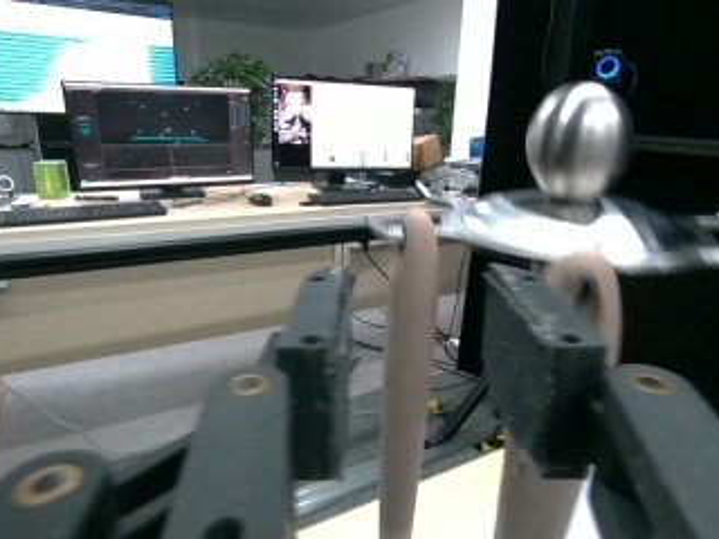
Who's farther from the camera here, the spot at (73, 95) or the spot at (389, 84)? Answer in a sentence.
It would be the spot at (389, 84).

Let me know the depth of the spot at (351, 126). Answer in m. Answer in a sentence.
The spot at (351, 126) sits about 1.97 metres away.

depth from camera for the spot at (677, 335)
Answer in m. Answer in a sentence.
Its depth is about 1.21 metres.

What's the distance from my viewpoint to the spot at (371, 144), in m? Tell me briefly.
Close to 2.02 metres.

